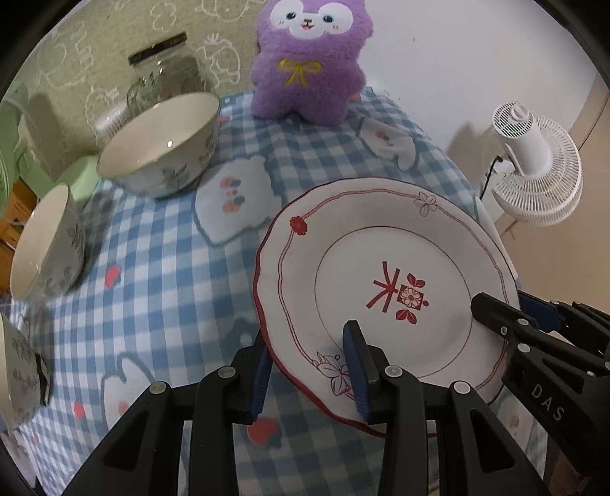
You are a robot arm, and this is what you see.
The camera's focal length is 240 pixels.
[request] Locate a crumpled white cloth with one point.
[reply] I can't see the crumpled white cloth here.
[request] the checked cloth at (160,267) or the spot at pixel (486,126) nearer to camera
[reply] the checked cloth at (160,267)
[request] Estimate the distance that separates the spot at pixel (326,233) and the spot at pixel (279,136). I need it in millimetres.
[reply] about 146 mm
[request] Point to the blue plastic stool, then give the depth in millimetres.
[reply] I can't spot any blue plastic stool.
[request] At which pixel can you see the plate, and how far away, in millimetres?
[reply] (381,267), 150 mm
